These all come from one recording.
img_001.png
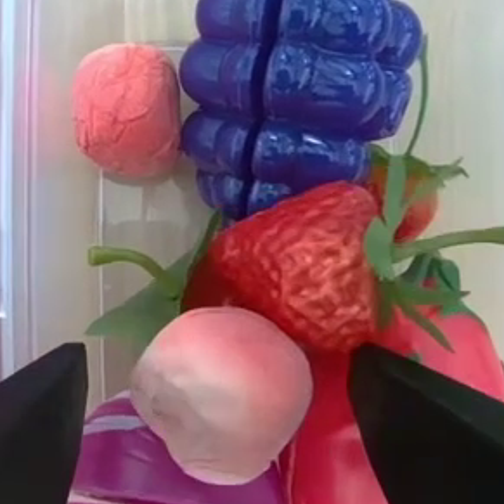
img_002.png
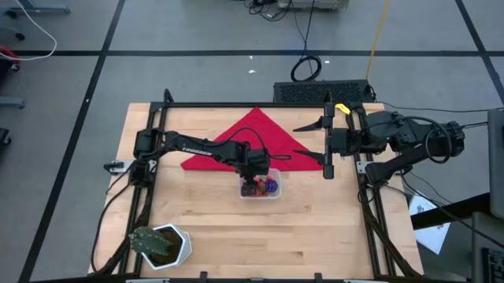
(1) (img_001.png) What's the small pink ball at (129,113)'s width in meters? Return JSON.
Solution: {"result_m": 0.024}
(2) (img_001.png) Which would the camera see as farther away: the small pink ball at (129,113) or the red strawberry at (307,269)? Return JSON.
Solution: {"result": "small pink ball"}
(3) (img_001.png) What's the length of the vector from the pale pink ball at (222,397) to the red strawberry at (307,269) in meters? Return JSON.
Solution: {"result_m": 0.027}
